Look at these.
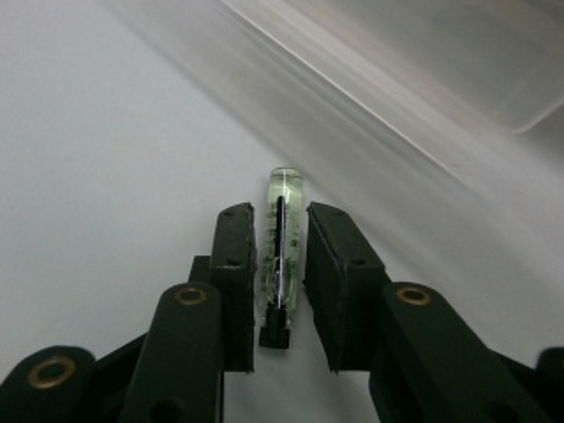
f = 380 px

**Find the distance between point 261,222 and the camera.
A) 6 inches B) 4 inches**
B

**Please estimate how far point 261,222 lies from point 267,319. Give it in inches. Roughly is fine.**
1 inch

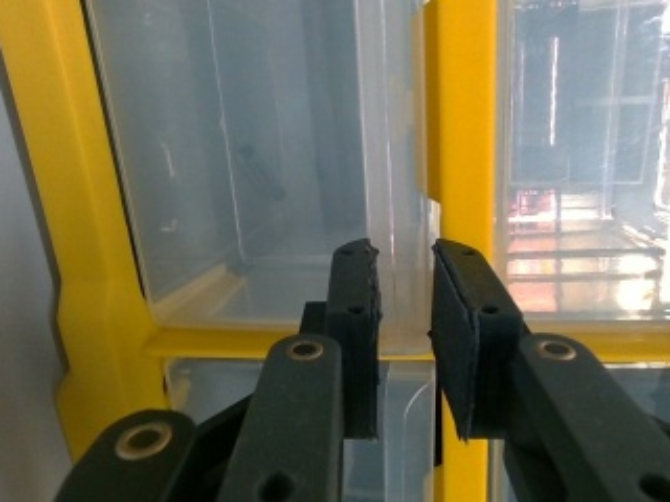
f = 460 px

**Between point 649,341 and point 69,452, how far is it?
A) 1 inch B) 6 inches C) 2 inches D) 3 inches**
B

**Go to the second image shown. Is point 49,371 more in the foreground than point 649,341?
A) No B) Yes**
A

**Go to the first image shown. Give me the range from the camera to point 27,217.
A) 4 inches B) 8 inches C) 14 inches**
A

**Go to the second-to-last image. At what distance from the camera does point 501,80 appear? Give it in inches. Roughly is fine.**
6 inches

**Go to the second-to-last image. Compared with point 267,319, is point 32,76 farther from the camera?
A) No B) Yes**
B

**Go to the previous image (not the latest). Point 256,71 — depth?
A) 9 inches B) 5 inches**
B

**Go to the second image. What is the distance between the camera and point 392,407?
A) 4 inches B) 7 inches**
A

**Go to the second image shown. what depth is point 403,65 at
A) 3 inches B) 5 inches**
A

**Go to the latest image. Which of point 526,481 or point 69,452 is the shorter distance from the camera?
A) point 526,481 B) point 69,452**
A

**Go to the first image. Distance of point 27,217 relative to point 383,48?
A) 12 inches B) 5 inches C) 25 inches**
B

